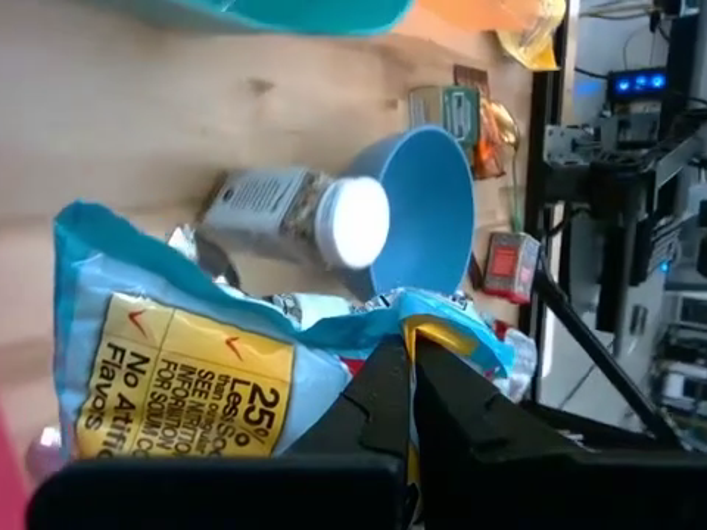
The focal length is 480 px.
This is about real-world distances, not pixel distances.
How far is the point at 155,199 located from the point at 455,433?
0.797 ft

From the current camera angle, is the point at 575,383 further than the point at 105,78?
Yes

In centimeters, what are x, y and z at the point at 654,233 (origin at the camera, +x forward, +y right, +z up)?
(104.4, 66.8, 7.0)

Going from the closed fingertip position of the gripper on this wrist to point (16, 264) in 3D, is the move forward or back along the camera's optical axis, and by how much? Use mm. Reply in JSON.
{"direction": "forward", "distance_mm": 109}

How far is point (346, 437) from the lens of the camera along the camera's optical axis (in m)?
0.061

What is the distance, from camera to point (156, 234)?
0.269 meters

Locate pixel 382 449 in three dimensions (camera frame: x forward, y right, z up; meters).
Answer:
(0.059, 0.004, -0.023)

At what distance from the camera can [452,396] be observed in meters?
0.073

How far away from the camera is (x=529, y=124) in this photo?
2.182ft

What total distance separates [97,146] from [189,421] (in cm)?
19.6

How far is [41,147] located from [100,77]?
0.046 metres

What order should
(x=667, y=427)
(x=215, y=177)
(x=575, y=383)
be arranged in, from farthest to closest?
(x=575, y=383) > (x=667, y=427) > (x=215, y=177)

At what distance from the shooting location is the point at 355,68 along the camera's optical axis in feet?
1.237

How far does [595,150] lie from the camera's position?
2.462ft

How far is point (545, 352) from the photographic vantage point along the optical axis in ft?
2.673

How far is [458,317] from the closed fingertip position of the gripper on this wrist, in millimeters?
16

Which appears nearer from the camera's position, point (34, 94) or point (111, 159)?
point (34, 94)

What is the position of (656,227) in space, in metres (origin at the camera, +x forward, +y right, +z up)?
(1.039, 0.668, 0.083)

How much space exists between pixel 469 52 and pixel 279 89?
11.04 inches

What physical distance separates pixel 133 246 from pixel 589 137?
0.805 metres

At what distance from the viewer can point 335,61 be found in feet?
1.176

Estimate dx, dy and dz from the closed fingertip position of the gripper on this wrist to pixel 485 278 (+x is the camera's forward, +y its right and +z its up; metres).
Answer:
(0.493, 0.156, 0.002)

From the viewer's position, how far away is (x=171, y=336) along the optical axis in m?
0.094

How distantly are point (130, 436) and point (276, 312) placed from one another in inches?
1.46

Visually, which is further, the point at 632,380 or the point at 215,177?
the point at 632,380

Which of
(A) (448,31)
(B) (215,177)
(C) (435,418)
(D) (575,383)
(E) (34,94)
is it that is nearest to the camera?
(C) (435,418)

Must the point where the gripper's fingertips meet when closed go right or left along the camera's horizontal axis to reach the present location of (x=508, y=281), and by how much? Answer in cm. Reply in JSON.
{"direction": "right", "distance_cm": 18.1}
